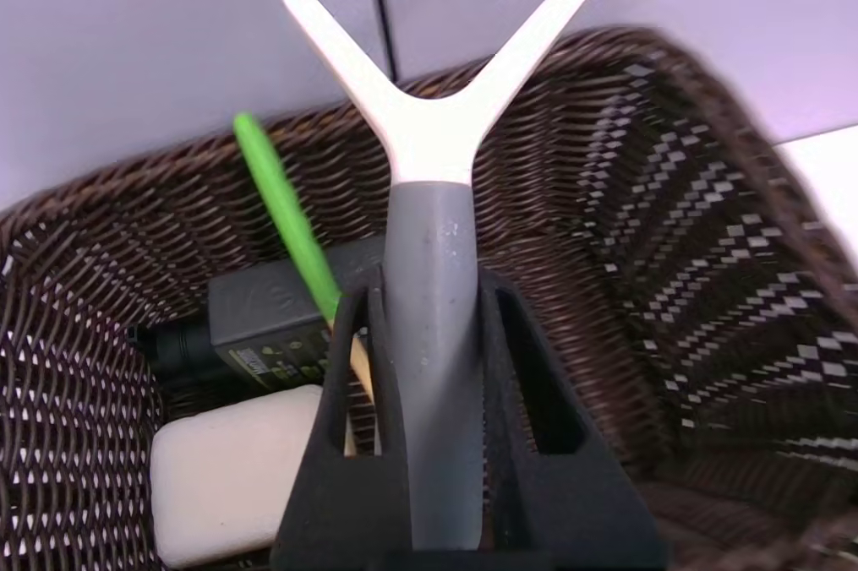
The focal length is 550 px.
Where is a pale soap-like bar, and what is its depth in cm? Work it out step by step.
Location: (227, 473)
Endpoints: (222, 408), (259, 547)
Span in pixels = sqrt((259 - 222)^2 + (547 - 408)^2) = 144 px
True span ≈ 6.4 cm
Depth = focal length * true span / span in pixels = 550 * 6.4 / 144 = 24.4 cm
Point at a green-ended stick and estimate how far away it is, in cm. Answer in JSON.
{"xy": [286, 211], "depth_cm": 20.0}
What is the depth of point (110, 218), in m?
0.23
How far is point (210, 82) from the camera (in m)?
0.21
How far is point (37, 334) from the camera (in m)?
0.22
